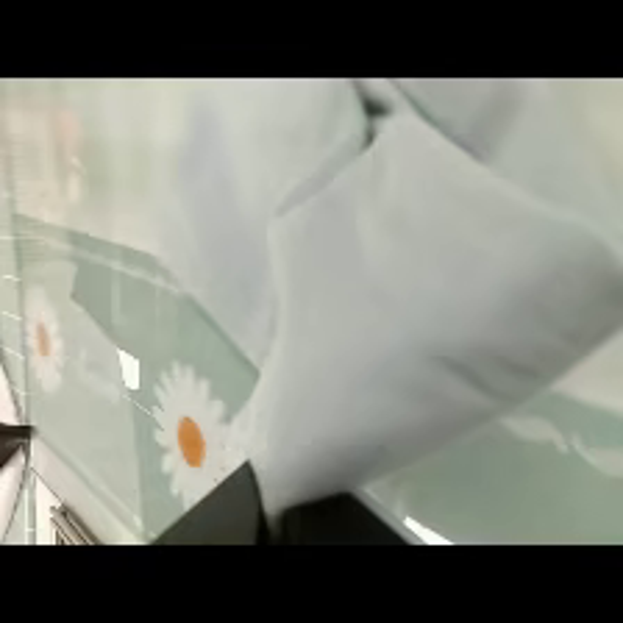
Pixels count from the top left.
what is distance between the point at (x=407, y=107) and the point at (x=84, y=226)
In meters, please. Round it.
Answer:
0.39
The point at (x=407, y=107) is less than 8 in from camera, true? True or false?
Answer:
false
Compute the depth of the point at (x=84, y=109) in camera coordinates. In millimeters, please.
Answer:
536
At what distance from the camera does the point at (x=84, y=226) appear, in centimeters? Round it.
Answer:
59
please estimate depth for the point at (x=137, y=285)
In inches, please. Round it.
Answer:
21
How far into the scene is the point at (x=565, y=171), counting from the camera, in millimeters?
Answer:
226
